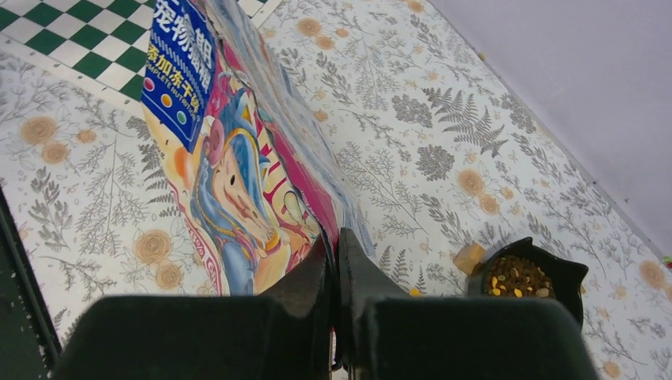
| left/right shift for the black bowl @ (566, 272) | Right by 27.2cm. |
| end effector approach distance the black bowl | 10.6cm. |
